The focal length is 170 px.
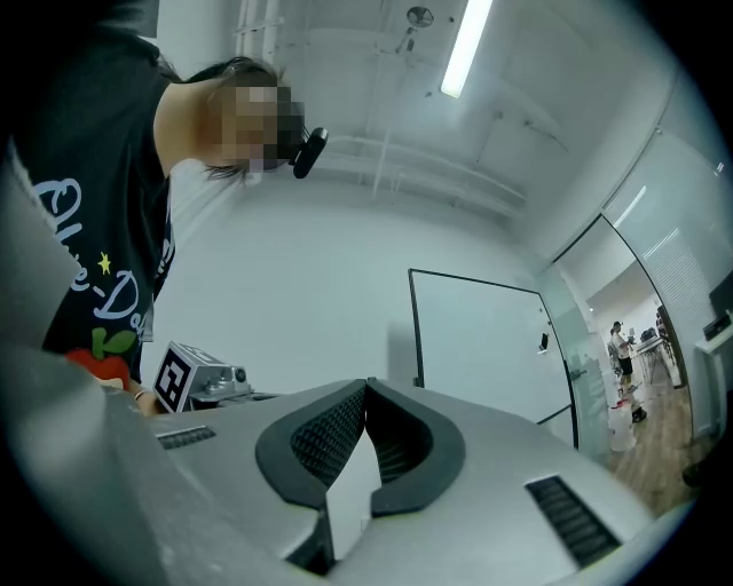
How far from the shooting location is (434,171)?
6.207 feet

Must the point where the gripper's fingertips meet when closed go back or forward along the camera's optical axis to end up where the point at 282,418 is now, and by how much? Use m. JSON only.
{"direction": "back", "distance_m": 0.053}

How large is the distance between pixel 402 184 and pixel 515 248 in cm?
191.8

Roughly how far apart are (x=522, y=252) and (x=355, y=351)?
2828 millimetres

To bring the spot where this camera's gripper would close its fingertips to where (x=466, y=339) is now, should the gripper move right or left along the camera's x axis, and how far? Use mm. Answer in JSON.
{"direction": "right", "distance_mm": 485}

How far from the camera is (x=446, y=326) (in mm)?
769

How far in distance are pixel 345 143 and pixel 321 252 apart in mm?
1513

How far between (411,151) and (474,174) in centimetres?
87.9

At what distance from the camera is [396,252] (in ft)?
4.763

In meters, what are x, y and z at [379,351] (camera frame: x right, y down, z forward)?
(0.070, 0.339, 0.968)

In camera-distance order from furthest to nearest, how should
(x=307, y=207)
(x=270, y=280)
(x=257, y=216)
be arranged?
(x=307, y=207)
(x=257, y=216)
(x=270, y=280)

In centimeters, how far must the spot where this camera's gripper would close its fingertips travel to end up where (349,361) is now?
87.4

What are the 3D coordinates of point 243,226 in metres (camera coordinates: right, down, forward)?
(-1.124, -0.612, 1.313)

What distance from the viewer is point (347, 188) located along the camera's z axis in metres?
1.936

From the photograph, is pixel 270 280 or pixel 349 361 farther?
pixel 270 280

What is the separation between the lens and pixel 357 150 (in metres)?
1.736

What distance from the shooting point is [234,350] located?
0.808 m

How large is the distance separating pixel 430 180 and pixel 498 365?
2077 millimetres

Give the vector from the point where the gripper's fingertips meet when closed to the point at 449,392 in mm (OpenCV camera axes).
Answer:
(341, 349, 504)

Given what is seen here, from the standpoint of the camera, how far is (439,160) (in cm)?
170.6

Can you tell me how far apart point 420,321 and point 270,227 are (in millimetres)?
1440

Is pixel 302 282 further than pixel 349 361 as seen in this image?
Yes

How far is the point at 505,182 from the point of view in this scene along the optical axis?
73.74 inches

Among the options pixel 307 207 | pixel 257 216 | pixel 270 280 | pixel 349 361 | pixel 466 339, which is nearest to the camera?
pixel 466 339

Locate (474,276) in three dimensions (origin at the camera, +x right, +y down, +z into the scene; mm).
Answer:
(1020, -162, 1489)

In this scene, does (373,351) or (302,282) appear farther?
(302,282)

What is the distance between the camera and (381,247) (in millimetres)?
1449
